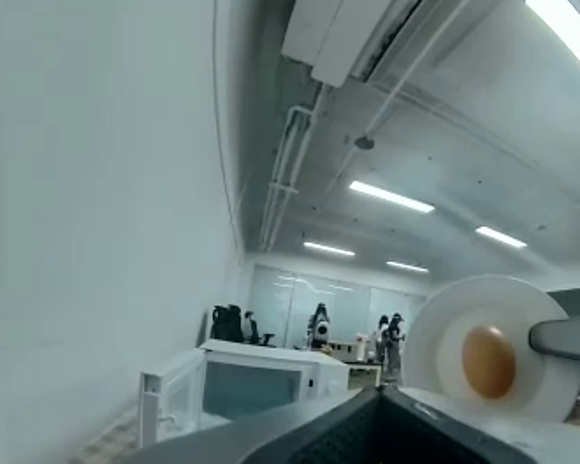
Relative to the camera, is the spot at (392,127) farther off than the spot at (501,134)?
Yes.
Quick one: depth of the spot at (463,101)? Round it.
About 7 feet.
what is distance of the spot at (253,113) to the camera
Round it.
About 9 feet.
